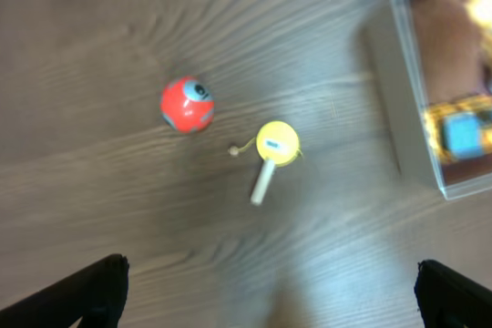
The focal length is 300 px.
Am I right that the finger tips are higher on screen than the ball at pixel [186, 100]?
no

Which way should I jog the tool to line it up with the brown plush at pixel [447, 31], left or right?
right

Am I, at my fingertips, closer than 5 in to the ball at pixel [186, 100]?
no

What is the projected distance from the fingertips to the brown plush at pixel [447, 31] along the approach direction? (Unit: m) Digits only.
0.216

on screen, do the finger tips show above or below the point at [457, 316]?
above

